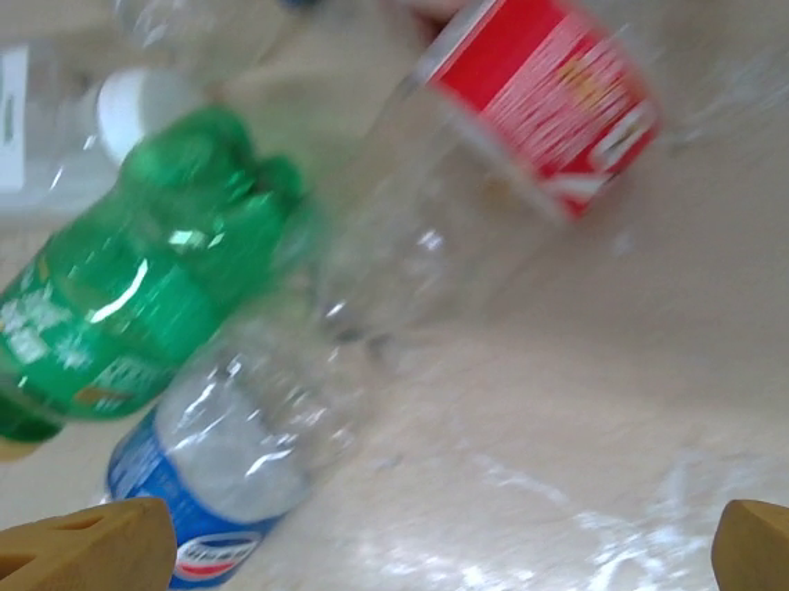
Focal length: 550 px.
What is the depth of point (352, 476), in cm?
19.7
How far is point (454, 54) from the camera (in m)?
0.126
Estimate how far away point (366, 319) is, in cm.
16.6
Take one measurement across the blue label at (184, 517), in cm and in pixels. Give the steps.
Actual size ~ 5.9 cm
Opposite edges: (112, 456), (240, 565)
Apparent size = sqrt((240 - 112)**2 + (565 - 456)**2) = 168 px
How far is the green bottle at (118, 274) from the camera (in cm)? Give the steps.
Actual size ~ 5.4 cm
Opposite edges: (68, 227), (196, 348)
Apparent size = sqrt((196 - 68)**2 + (348 - 227)**2) = 176 px
Depth = focal length * actual size / apparent size = 550 * 5.4 / 176 = 16.9 cm
